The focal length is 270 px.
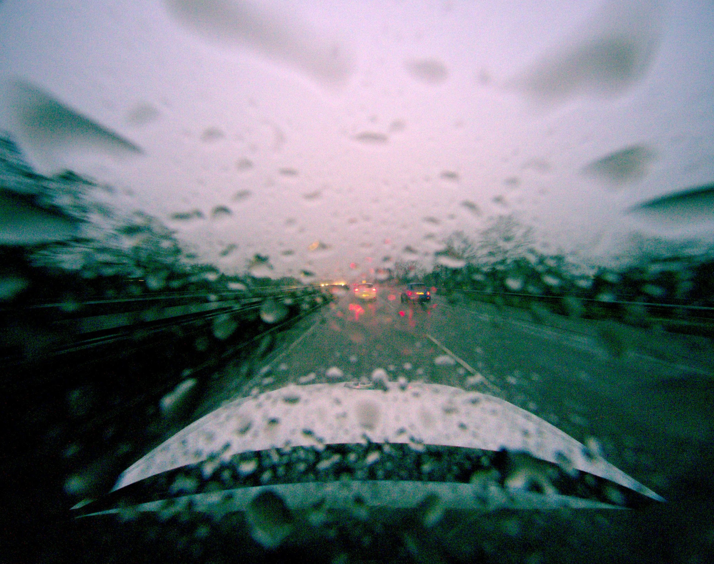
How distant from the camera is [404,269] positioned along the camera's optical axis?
17.2 meters

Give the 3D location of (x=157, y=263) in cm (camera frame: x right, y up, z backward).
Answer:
(-1977, 158, -2578)

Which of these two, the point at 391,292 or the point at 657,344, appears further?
the point at 391,292

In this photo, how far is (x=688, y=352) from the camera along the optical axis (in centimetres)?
567

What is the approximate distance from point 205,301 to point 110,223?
1080 inches

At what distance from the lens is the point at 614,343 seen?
655cm

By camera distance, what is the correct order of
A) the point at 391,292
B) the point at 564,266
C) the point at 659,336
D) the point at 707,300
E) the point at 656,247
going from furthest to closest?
the point at 564,266
the point at 656,247
the point at 707,300
the point at 391,292
the point at 659,336

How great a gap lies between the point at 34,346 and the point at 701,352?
38.2 feet

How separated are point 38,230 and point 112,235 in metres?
7.21

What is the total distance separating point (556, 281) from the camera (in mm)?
36222

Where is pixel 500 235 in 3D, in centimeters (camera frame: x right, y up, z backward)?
(1249, 396, -2405)

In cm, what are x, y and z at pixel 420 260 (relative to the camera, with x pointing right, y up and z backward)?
(374, 123, -1704)

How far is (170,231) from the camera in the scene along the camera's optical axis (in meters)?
26.7

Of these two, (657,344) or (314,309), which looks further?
(314,309)

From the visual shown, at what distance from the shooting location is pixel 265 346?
261 inches

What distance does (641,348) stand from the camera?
19.7 feet

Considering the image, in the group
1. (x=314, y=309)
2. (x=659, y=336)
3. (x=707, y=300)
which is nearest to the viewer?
(x=659, y=336)

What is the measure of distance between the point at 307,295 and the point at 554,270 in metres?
35.4

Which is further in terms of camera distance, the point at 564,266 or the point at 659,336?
the point at 564,266

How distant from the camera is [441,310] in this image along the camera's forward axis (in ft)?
55.0

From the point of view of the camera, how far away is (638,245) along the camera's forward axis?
1039 inches

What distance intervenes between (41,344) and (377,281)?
1712cm

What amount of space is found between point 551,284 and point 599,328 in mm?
33953
